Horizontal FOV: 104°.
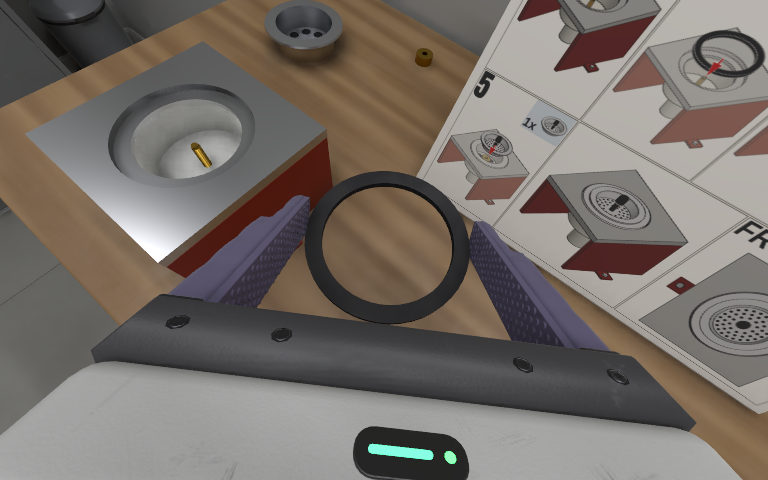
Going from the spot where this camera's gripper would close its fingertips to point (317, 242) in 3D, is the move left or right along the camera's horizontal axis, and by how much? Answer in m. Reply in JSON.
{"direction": "left", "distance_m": 0.049}

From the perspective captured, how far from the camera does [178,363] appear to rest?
2.38 inches

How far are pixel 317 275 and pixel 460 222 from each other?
0.11 metres

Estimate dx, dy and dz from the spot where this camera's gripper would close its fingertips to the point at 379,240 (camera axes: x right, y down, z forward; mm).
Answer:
(-10, 11, 132)

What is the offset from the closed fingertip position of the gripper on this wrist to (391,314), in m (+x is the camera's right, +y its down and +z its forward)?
(0.000, 0.056, -0.025)

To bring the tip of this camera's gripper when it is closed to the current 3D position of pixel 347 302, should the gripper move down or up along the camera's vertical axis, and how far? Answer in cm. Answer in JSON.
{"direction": "down", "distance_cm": 4.9}

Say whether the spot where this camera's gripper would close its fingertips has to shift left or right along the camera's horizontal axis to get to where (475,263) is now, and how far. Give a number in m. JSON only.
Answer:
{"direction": "right", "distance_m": 0.054}

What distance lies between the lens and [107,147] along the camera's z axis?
24.3cm

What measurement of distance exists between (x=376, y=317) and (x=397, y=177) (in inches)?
4.14

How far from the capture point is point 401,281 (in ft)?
1.06

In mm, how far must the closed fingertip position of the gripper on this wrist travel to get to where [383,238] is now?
134

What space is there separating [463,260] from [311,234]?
10.4 centimetres

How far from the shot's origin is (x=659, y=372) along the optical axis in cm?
30.7

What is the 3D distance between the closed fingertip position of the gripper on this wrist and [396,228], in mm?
141

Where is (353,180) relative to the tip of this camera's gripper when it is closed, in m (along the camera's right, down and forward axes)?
(-0.027, -0.033, 0.013)

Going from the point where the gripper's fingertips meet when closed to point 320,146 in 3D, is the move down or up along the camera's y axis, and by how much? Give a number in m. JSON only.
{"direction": "up", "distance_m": 0.078}

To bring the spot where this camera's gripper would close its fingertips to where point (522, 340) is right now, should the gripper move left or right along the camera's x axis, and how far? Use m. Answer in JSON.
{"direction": "right", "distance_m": 0.053}

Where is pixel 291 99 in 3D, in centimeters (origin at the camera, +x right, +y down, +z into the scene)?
(-12.9, -19.6, 41.7)

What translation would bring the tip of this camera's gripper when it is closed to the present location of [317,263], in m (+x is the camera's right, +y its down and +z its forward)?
(-0.047, 0.026, -0.016)

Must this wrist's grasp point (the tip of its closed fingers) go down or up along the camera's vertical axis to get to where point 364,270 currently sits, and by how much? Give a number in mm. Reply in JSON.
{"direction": "down", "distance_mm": 44}
